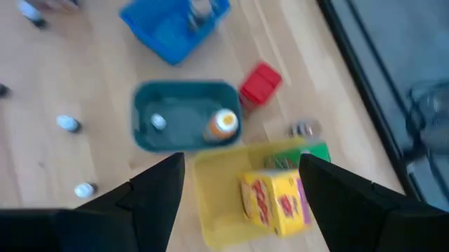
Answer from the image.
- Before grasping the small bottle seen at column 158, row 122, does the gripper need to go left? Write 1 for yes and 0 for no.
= 1
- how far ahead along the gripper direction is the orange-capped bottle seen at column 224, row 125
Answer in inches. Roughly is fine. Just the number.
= 7
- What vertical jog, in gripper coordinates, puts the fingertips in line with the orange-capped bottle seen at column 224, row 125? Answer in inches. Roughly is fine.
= down 2
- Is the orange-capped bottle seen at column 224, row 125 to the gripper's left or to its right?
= left
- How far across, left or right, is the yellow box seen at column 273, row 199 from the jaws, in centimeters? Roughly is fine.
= right 5
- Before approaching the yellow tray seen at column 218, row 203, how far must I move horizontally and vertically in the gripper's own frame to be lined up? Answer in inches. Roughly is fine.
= left 1, down 7
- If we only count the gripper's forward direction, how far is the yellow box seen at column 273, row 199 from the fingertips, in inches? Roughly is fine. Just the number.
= 5
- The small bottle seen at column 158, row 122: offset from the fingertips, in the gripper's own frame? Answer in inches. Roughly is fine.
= left 4, down 2, forward 8
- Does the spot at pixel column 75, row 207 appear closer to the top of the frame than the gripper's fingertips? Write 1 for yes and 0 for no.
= 0
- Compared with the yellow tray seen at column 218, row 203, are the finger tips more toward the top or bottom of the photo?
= top
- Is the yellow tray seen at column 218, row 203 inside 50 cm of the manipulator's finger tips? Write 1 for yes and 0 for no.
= 1
